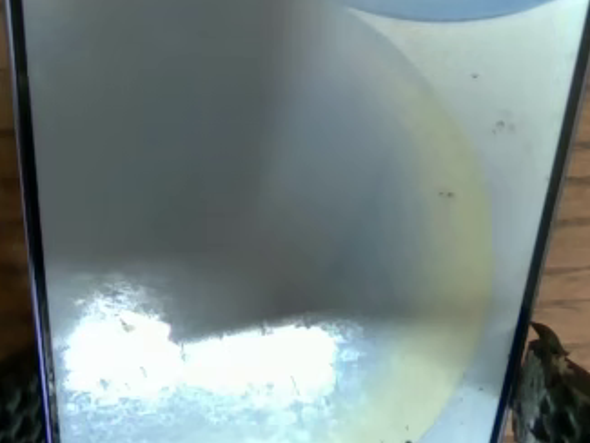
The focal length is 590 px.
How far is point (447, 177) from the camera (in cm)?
8.4
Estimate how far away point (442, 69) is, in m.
0.08
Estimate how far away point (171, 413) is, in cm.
9.3
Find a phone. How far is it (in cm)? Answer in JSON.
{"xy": [305, 9], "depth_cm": 7.6}
